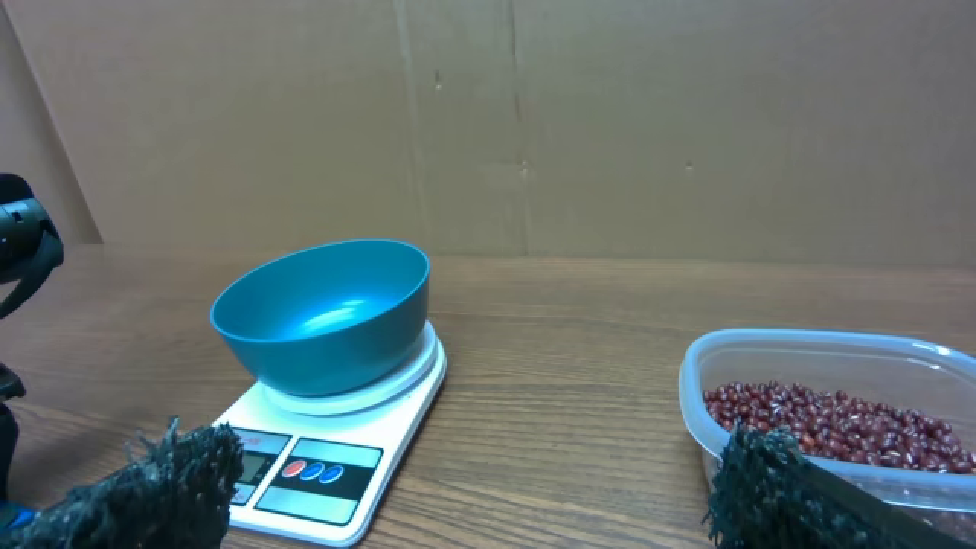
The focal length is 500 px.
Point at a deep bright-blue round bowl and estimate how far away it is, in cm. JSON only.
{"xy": [321, 317], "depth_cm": 45.7}
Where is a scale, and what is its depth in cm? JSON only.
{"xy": [327, 444], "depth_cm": 34.0}
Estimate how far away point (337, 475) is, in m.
0.317
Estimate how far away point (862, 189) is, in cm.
50.9
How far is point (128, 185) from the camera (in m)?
0.827
